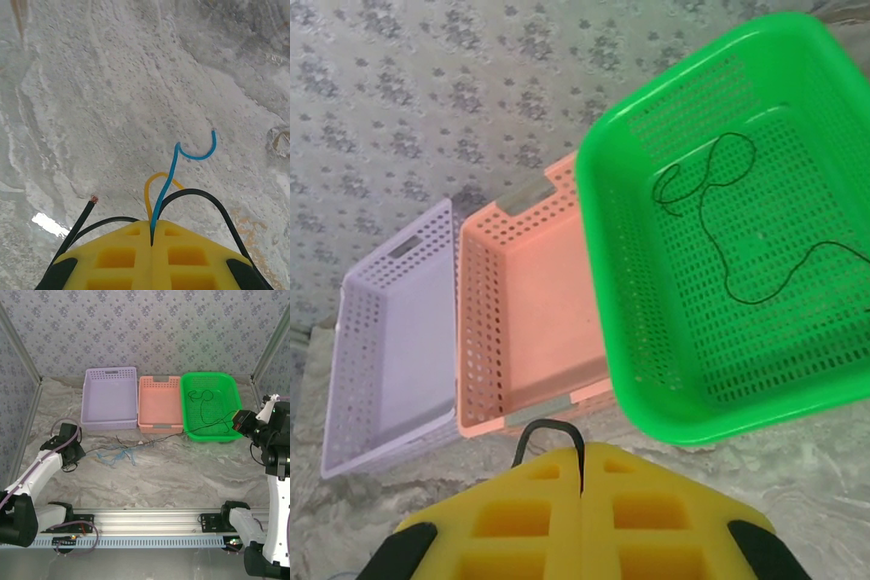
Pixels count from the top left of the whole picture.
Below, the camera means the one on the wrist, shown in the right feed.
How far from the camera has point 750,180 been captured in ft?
1.635

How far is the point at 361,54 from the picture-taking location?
53.9cm

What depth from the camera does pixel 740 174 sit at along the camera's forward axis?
509 mm

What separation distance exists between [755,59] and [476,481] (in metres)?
0.556

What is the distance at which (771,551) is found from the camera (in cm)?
5.6

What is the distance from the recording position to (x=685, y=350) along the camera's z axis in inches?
18.29

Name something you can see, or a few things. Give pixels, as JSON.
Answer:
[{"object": "loose black cable", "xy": [701, 212]}, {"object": "black strand", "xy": [548, 427]}]

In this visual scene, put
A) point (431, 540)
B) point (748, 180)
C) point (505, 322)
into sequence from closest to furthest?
1. point (431, 540)
2. point (748, 180)
3. point (505, 322)

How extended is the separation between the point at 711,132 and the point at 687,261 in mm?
159

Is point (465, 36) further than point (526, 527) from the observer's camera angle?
Yes

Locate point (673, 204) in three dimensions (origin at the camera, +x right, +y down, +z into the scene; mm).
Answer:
(108, -98, 544)

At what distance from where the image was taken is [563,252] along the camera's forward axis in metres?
0.619

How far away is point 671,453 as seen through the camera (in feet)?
1.445

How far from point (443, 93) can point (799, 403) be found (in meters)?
0.536

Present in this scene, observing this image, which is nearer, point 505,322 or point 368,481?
point 505,322

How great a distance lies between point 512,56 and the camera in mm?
568

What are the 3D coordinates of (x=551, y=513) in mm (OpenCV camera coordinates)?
(-4, 32, 68)

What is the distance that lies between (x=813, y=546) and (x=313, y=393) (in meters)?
0.834
